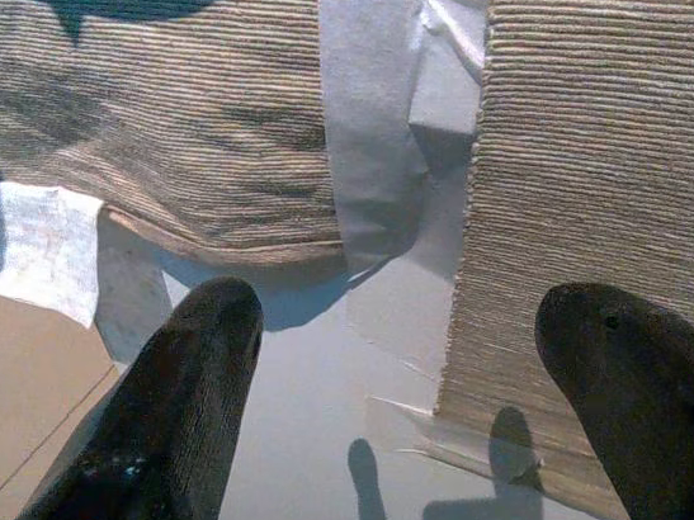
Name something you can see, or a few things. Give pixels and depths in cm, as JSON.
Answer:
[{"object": "hanging placemats", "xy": [212, 109], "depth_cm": 13.6}]

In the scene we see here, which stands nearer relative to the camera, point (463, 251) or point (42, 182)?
point (463, 251)

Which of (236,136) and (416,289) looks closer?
(236,136)

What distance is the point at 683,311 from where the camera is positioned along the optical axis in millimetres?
124

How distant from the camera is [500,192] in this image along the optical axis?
4.86 inches

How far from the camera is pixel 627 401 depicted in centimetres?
7.6

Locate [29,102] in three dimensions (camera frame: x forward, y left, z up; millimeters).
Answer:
(169, 102, 51)

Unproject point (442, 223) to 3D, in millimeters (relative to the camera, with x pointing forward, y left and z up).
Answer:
(148, -27, 10)

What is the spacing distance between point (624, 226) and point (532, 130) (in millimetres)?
31

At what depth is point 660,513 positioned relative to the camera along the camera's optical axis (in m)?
0.07

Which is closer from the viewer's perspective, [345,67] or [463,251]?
[345,67]

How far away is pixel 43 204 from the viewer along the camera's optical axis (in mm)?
197

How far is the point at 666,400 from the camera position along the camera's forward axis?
0.07 m

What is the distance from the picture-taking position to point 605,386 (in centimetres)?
8.1

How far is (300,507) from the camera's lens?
0.34 m

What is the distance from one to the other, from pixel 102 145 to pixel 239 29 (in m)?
0.07

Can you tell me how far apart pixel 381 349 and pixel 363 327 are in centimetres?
1.2

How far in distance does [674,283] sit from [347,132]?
87 millimetres
